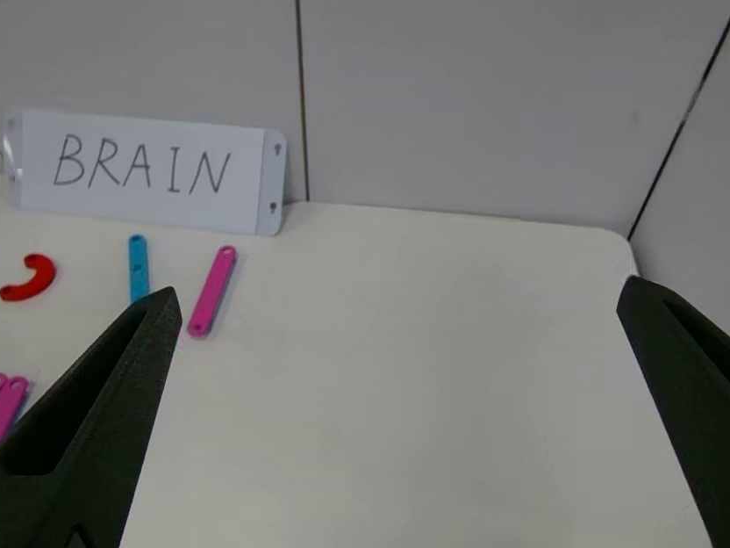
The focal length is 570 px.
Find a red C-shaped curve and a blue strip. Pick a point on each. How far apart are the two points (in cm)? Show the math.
Red C-shaped curve: at (14, 292), depth ≈ 60.1 cm
Blue strip: at (139, 255), depth ≈ 63.2 cm
Difference across the image ≈ 12.8 cm
Depth difference = 63.2 − 60.1 = 3.1 cm
Straight-line distance = √(difference across the image² + depth difference²) = √(12.8² + 3.1²) = 13.2 cm
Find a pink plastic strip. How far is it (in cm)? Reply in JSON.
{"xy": [205, 310], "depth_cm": 57.2}
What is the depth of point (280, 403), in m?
0.515
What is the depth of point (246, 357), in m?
0.550
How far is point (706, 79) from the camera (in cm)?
53.7
